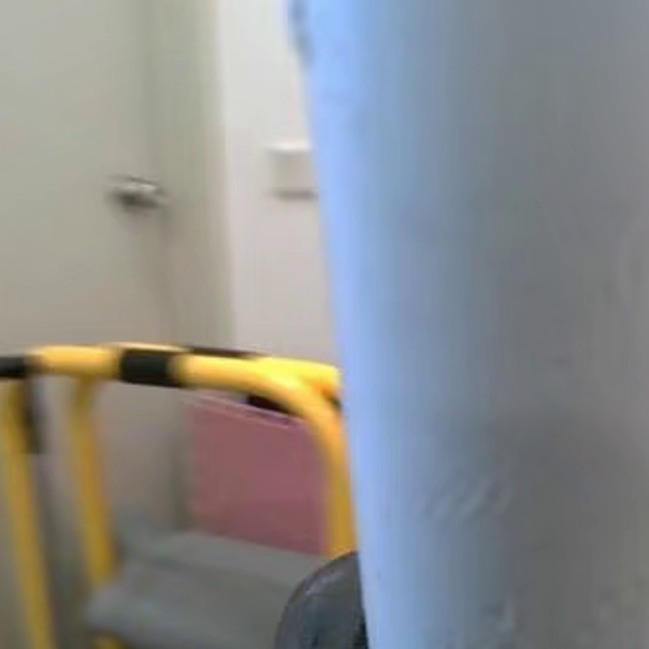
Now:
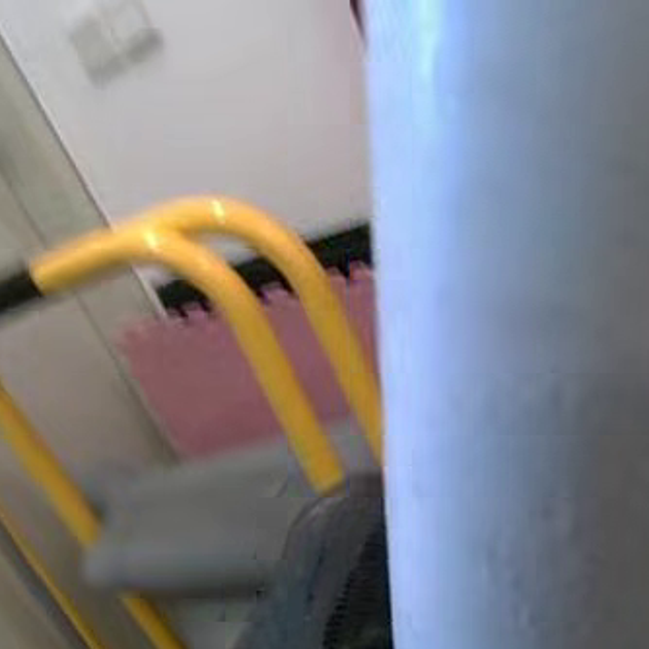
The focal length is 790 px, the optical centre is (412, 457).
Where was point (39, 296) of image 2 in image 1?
[179, 384]
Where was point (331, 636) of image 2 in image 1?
on the gripper
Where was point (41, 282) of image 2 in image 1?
[188, 377]
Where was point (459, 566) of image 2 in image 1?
moved
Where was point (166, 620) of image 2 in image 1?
out of view
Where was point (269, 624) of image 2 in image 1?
on the gripper
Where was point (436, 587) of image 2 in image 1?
moved
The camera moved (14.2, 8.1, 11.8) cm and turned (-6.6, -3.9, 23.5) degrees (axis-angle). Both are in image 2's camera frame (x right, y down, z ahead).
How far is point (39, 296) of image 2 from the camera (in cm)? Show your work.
In image 1: (179, 384)
Lens distortion: small
Corrected for the turn = (179, 384) rotated by (6.6, 3.9, -23.5) degrees = (205, 384)
Shift in x = 205 - 39 = 166 px
Pixels from centre = 205 - 412 = -207 px
Depth = (focal length × move right - pixels from centre × move ahead) / shift = (790 × 14.2 - (-207) × 11.8) / 166 = (11218 - (-2442.6)) / 166 = 13660.6 / 166 = 82.3 cm
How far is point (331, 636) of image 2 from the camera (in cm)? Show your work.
In image 1: it moves with the camera, so can't triangulate
Estimated depth ≈ 6.3 cm
